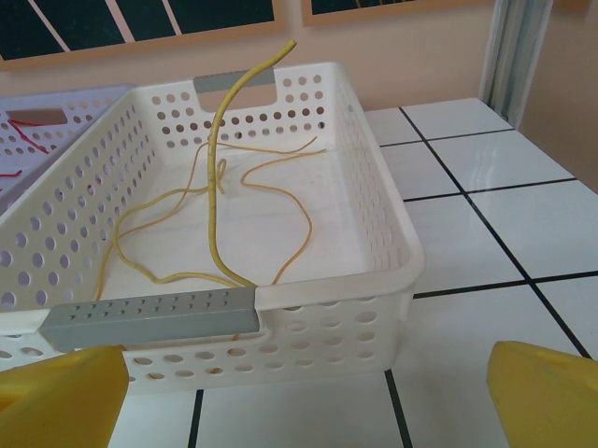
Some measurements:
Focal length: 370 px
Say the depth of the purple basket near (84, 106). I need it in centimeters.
39.3

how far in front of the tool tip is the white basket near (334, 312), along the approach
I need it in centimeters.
4.6

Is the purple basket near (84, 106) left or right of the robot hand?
left

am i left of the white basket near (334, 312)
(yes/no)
Yes

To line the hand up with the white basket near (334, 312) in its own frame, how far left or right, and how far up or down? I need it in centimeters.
right: 1.2, down: 2.1

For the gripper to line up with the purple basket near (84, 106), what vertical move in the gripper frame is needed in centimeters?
up: 1.4

